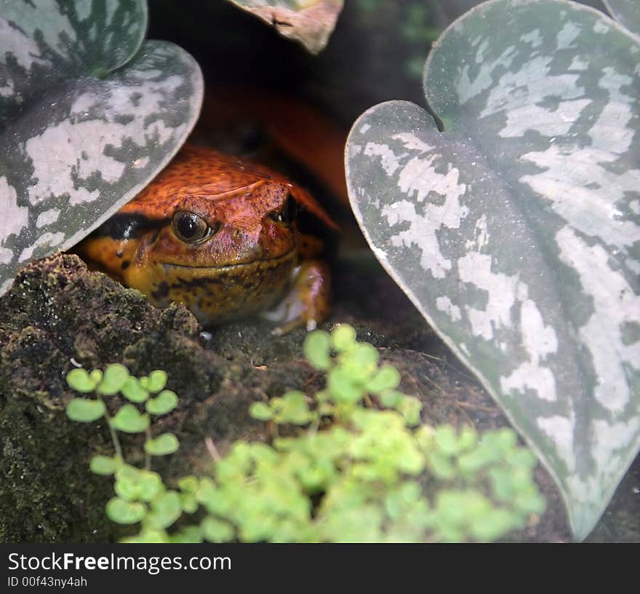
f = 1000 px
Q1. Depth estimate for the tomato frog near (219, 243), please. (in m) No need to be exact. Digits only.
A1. 0.22

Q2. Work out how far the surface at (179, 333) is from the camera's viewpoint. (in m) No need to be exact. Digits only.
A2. 0.19

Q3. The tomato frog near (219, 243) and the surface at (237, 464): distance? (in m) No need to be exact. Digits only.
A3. 0.07

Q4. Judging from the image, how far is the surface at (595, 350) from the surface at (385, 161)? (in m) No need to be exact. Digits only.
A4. 0.05

